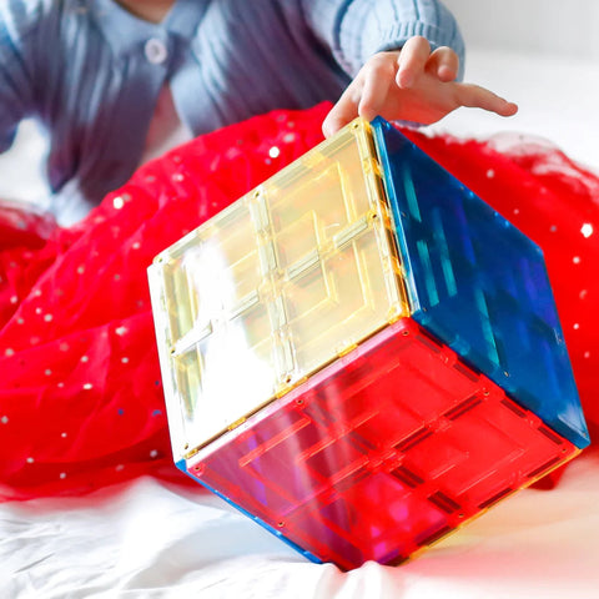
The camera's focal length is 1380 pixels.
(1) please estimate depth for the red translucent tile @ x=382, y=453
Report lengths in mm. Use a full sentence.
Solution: Looking through the camera, the red translucent tile @ x=382, y=453 is about 741 mm away.
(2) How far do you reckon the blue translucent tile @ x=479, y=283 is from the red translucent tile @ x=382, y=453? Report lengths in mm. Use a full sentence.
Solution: The red translucent tile @ x=382, y=453 lies at a distance from the blue translucent tile @ x=479, y=283 of about 105 mm.
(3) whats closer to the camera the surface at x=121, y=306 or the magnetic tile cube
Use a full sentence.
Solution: Of the surface at x=121, y=306 and the magnetic tile cube, the lower depth value goes to the magnetic tile cube.
